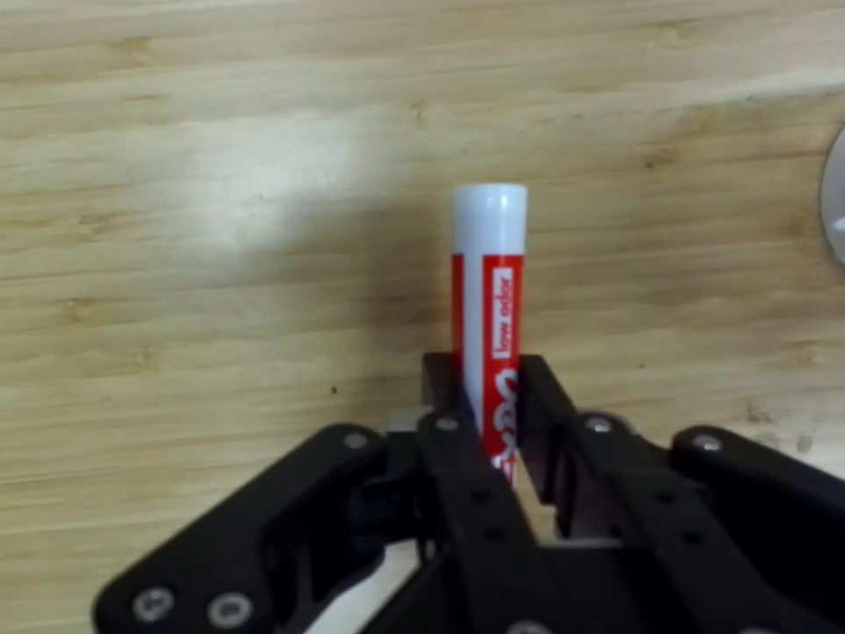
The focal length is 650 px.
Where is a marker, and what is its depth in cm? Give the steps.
Pixel: (488, 261)
Edges: (452, 331), (518, 332)
Span in the image = √((518 − 452)² + (332 − 331)²) = 66 px
Real span ≈ 1.6 cm
Depth = focal length × real span / span in the image = 650 × 1.6 / 66 = 15.8 cm
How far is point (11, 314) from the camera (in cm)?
18.1
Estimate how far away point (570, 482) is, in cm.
12.6
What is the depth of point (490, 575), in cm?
7.9
